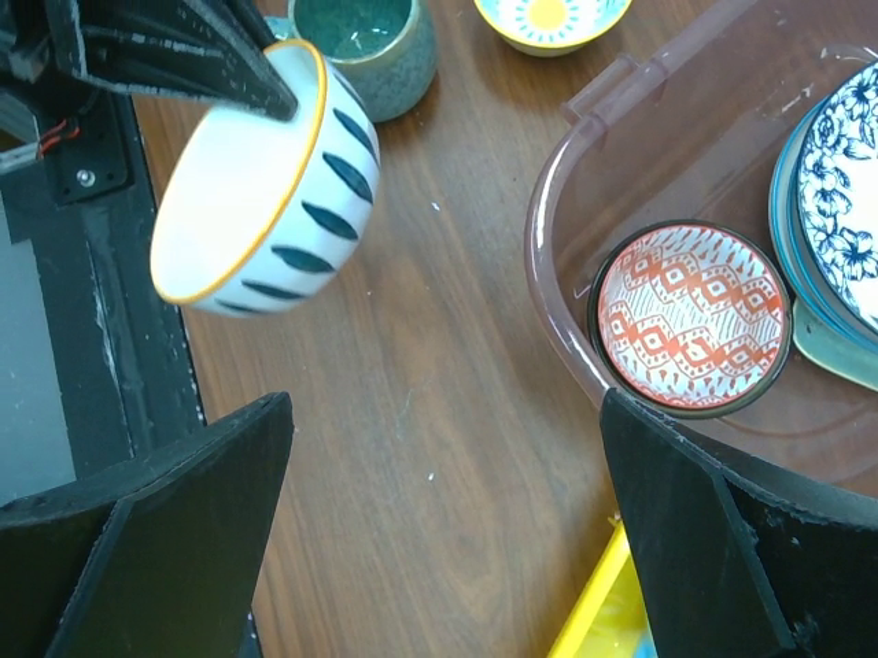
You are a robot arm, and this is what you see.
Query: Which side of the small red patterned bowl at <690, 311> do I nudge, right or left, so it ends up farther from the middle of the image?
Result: left
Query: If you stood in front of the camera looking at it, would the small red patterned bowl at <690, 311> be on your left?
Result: yes
